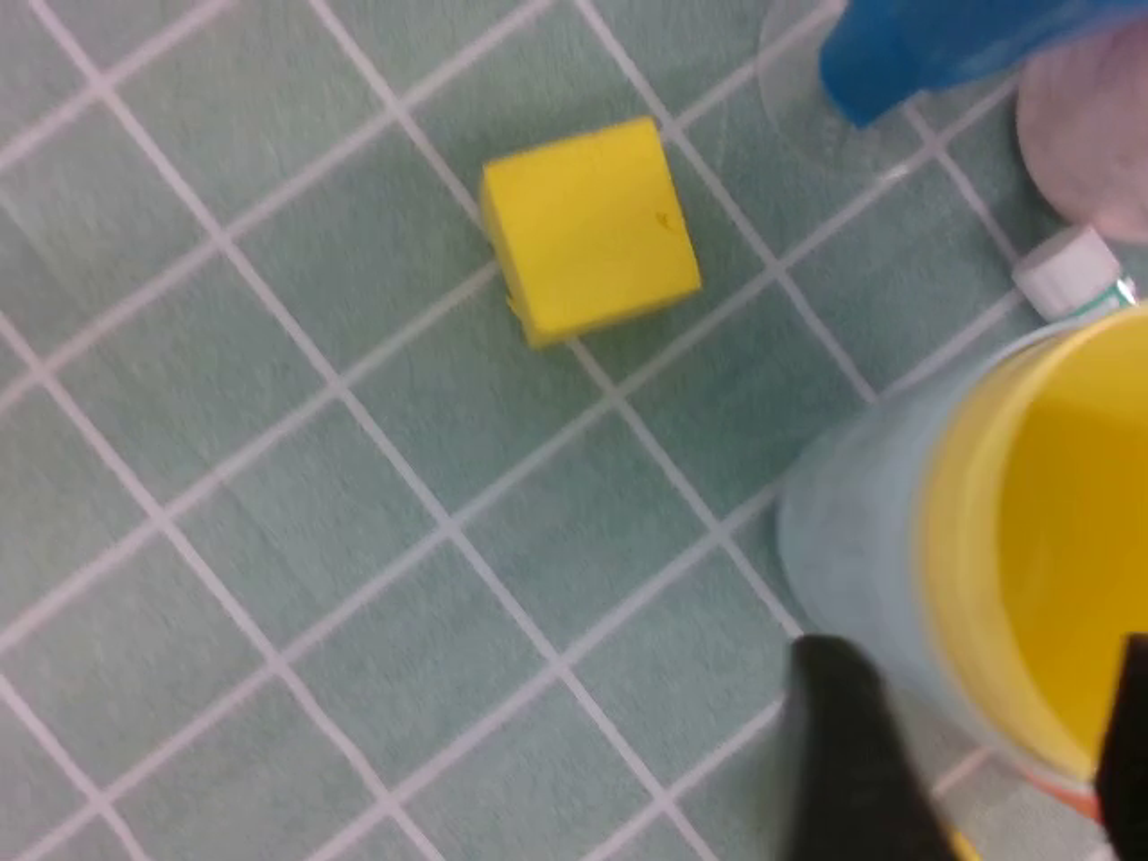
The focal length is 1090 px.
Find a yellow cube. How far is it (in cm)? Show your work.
Position in the image: (583, 219)
Edges: (560, 141), (616, 319)
Apparent size = sqrt((616 - 560)**2 + (319 - 141)**2) = 187 px
True size ~ 3.9 cm
Distance from the camera = focal length * true size / apparent size = 1090 * 3.9 / 187 = 22.7 cm
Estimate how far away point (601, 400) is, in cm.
25.9
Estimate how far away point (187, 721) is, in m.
0.24
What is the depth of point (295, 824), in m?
0.25
